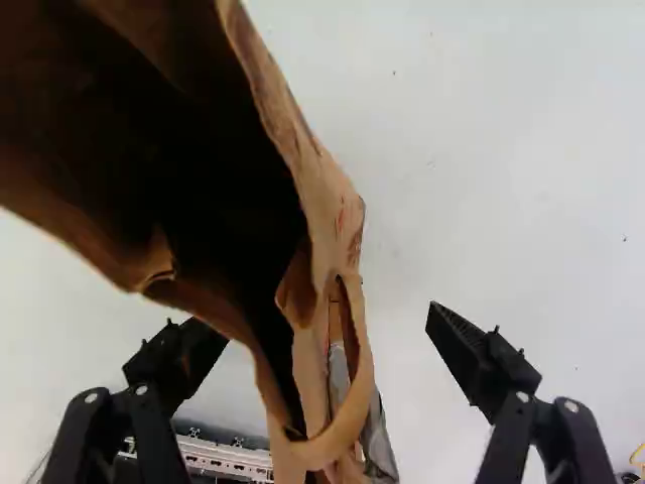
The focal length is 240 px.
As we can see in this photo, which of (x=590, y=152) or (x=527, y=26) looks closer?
(x=527, y=26)

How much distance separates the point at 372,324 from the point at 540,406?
357 mm

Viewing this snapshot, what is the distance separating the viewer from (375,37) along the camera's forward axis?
0.270 m

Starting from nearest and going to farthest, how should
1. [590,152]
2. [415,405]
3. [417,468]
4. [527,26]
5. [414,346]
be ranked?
[527,26], [590,152], [414,346], [415,405], [417,468]

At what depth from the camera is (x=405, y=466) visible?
717mm

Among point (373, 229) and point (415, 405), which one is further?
point (415, 405)

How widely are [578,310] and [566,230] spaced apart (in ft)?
0.741

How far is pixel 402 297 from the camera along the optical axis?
0.436 meters

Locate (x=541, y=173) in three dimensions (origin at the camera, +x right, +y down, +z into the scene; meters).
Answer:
(0.322, -0.121, 0.364)

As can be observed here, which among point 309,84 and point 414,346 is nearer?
point 309,84

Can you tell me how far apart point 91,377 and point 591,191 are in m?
0.942

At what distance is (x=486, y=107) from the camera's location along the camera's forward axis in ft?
1.030

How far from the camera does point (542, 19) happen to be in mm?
276

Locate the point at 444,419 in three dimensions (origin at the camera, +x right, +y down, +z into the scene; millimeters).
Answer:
(298, 441, 628)

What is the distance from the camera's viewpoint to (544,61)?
0.974 ft

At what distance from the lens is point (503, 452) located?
0.083 meters

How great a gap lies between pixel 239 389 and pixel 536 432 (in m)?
0.520

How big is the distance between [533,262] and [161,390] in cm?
55.6

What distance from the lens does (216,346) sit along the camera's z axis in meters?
0.150

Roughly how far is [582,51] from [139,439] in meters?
0.557

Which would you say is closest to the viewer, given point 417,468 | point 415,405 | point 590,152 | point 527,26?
point 527,26

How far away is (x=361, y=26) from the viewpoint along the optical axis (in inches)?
10.39

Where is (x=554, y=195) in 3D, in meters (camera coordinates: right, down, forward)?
(0.360, -0.093, 0.382)
